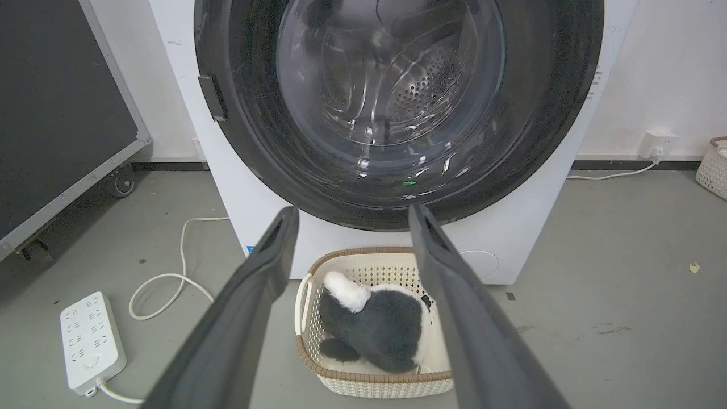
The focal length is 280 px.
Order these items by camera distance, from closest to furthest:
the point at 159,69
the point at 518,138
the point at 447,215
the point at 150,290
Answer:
the point at 518,138 → the point at 447,215 → the point at 150,290 → the point at 159,69

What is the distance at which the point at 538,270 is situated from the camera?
26.89 inches

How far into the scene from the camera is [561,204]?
87.0 centimetres

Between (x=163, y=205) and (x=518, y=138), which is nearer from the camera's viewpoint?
(x=518, y=138)

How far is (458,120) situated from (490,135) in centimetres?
5.9

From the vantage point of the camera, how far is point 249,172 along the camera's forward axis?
476 mm

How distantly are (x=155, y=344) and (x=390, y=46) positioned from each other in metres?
0.74

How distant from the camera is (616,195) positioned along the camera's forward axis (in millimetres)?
897

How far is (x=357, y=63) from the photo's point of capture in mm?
403

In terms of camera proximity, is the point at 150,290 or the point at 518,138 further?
the point at 150,290

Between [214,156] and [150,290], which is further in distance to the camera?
[150,290]

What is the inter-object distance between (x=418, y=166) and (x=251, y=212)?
0.33 metres

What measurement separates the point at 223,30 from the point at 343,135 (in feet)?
0.71

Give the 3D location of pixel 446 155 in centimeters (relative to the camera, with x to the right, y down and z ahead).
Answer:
(13.3, -6.8, 43.7)

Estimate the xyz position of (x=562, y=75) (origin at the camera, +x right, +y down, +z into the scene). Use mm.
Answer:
(236, -146, 318)

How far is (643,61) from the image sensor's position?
787 mm

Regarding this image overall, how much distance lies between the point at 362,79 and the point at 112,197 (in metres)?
1.16

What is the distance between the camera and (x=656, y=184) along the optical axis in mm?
928

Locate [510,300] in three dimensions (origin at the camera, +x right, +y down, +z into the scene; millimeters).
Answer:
(337, 233, 624)

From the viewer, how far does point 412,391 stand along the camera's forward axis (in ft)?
1.38

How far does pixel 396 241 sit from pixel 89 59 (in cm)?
108.5

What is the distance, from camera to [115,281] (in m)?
0.71

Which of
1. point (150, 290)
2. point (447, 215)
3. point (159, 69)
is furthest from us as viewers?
point (159, 69)
